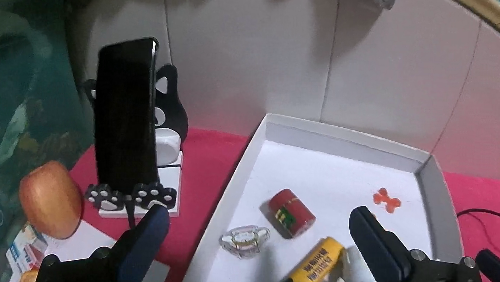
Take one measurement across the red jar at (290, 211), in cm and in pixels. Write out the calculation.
True size ~ 2.9 cm
Opposite edges: (278, 223), (301, 202)
Apparent size = sqrt((301 - 278)**2 + (223 - 202)**2) = 31 px
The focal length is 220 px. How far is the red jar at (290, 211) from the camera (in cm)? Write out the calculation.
Depth = focal length * true size / apparent size = 220 * 2.9 / 31 = 20.6 cm
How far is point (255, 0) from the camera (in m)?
0.190
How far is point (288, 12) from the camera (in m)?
0.194
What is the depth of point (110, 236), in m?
0.182
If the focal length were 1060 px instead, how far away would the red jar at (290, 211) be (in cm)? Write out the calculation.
Depth = focal length * true size / apparent size = 1060 * 2.9 / 31 = 99.2 cm
